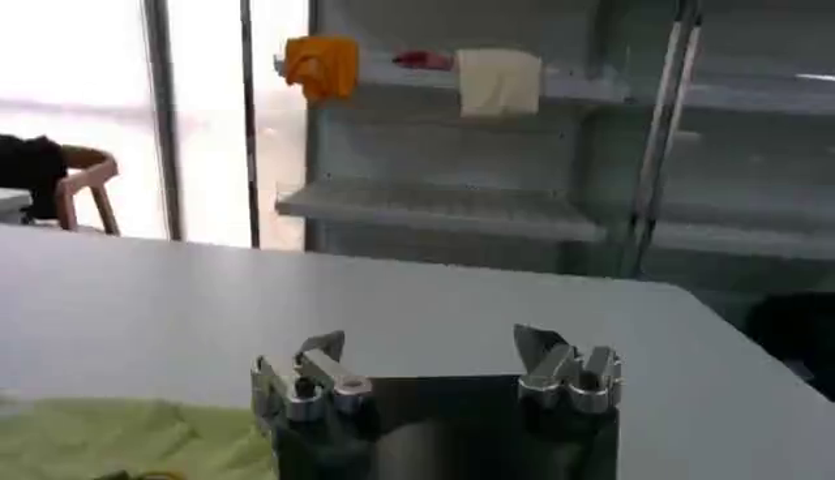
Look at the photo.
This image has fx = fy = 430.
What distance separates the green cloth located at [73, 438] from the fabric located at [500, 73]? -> About 1040 mm.
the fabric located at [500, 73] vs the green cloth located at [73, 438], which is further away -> The fabric.
